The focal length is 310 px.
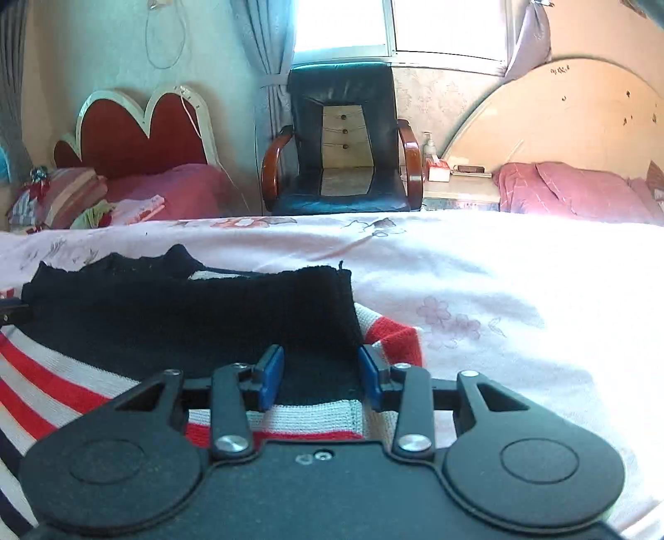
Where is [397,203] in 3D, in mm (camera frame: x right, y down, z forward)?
(256, -282, 1054)

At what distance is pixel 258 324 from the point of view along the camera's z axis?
175mm

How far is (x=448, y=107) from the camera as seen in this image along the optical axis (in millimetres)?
1214

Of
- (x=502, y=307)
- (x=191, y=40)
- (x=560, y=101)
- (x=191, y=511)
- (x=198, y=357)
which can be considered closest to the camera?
(x=191, y=511)

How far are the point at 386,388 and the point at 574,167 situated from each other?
1.766m

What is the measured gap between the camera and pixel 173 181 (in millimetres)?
1339

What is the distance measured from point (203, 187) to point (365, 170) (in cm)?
77.8

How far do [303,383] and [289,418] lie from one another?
20 mm

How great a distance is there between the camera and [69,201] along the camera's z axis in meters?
1.197

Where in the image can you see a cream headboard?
(560, 116)

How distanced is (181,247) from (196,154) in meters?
1.480

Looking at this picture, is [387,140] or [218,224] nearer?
[218,224]

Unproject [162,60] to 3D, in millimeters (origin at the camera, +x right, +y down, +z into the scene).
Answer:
(-873, -1197, 1167)

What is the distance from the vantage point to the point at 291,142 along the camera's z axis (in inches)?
51.21

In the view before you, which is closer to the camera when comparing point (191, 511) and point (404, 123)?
point (191, 511)

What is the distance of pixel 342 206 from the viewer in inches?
42.16

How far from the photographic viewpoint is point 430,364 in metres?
0.167

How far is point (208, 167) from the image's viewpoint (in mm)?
1479
